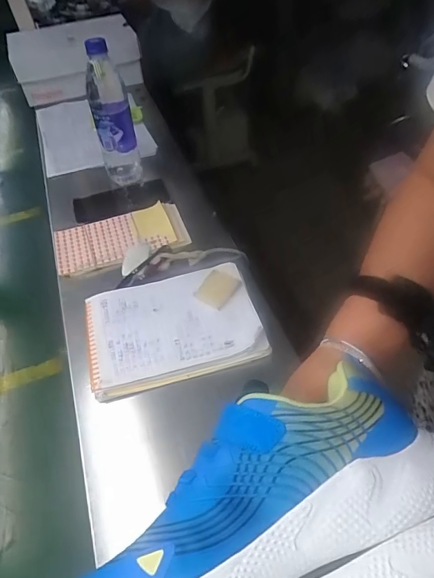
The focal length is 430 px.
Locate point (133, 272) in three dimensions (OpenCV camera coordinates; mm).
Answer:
(-118, -23, 611)

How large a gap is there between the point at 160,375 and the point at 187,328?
0.236 ft

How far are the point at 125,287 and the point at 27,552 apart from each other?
12.46 inches

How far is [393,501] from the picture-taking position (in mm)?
243

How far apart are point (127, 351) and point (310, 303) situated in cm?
108.0

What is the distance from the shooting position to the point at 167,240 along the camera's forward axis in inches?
25.60

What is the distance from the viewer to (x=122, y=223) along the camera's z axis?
0.675 m

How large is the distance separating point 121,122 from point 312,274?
0.960 metres

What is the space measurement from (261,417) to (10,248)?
2.245 feet

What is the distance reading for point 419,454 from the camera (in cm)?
25.9

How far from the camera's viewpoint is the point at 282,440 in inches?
10.18

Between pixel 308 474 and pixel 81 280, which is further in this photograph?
pixel 81 280

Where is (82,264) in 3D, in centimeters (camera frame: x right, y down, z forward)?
(-19.7, -3.6, 62.7)

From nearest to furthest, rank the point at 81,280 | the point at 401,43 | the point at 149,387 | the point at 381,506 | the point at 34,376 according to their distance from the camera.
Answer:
the point at 381,506
the point at 149,387
the point at 34,376
the point at 81,280
the point at 401,43

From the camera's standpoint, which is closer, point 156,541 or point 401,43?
point 156,541

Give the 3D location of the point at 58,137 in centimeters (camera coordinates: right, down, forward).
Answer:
(-37.4, -35.6, 101.1)

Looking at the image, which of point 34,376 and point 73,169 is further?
point 73,169

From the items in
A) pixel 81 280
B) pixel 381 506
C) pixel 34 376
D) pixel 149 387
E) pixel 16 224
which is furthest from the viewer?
pixel 16 224

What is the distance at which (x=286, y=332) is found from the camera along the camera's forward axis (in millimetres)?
1469

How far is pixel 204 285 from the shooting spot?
0.584 metres

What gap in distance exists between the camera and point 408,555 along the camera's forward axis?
225 mm

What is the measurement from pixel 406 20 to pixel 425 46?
10.4 centimetres

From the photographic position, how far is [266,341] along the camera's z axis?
0.513 m
